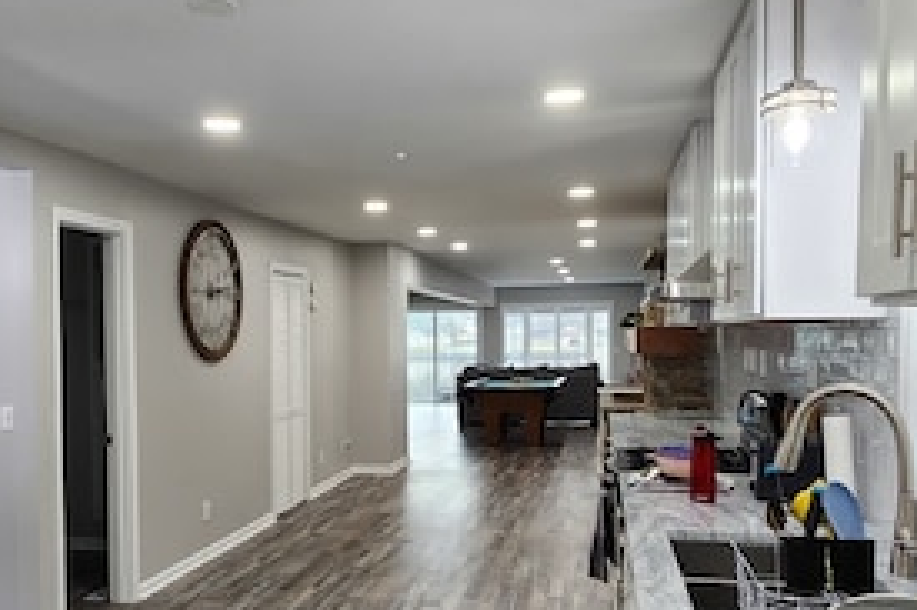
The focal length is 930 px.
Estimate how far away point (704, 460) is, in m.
3.107
